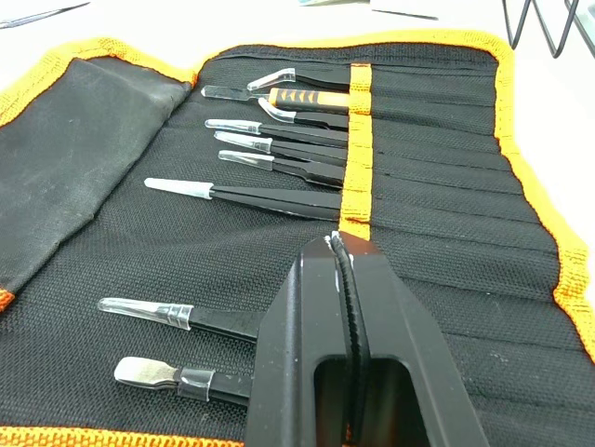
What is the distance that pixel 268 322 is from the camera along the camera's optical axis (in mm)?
67

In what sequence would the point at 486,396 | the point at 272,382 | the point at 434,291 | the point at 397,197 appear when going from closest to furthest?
the point at 272,382 < the point at 486,396 < the point at 434,291 < the point at 397,197

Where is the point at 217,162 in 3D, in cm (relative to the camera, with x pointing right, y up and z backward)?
(-3.2, 2.3, -14.5)

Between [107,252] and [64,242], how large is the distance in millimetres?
16

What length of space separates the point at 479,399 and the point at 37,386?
10.7 cm

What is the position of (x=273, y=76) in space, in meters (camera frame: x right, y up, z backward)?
(-0.012, 0.073, -0.185)

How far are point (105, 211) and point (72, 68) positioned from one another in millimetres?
81

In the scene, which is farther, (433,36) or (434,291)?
(433,36)

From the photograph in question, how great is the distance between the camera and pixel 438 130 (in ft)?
0.54

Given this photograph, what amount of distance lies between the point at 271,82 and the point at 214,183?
75mm

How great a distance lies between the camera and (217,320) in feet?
0.32

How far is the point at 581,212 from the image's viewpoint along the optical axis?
132 mm

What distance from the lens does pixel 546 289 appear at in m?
0.11

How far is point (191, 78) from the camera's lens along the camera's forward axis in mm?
188

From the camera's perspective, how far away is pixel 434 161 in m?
0.15

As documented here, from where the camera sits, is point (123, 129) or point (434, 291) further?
point (123, 129)

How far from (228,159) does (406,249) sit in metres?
0.08

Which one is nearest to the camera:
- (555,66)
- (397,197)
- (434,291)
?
(434,291)

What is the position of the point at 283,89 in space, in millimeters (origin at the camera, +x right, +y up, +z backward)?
(-7, 64, -179)

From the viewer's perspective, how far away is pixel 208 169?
0.469 ft

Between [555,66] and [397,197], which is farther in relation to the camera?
[555,66]

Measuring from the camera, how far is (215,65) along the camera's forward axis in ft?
0.66

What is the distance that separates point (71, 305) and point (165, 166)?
0.212 ft
